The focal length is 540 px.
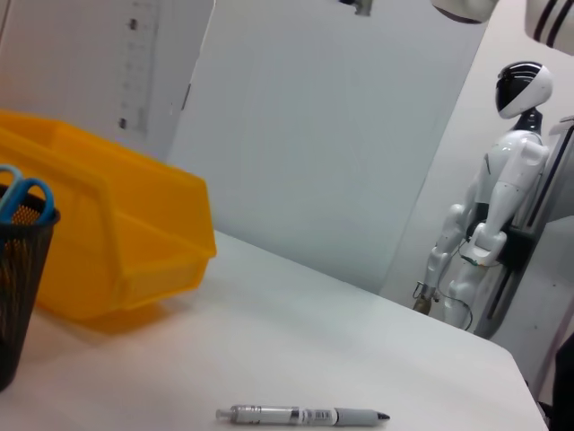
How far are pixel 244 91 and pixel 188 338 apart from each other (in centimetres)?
50.2

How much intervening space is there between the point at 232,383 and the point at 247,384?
0.01m

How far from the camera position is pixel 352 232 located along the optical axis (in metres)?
0.85

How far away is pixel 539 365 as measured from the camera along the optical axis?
190.3 centimetres

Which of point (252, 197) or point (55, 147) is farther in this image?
point (252, 197)

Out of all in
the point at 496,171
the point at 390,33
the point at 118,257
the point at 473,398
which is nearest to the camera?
the point at 118,257

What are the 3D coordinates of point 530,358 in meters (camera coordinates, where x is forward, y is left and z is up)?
(1.908, -0.865, -0.489)

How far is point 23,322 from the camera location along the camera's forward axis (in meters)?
0.32

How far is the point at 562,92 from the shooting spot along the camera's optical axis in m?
2.27

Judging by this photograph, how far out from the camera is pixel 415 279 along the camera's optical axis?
249.9cm

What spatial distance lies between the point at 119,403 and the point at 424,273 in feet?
7.39

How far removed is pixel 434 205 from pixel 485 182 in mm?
491

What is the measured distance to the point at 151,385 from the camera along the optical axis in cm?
37.8

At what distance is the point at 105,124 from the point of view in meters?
0.70

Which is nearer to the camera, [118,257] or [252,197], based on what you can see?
[118,257]

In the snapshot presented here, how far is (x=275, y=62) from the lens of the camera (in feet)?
2.79

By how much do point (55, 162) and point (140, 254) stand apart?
0.15 meters

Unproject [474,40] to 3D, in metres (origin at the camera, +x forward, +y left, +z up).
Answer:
(0.788, -0.278, 0.253)

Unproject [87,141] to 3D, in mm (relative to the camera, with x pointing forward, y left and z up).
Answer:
(553, 194, 77)

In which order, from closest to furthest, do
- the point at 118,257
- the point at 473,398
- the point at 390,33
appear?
the point at 118,257
the point at 473,398
the point at 390,33

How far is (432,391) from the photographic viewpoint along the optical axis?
53.3 cm

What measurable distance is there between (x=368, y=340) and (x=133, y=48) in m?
0.46
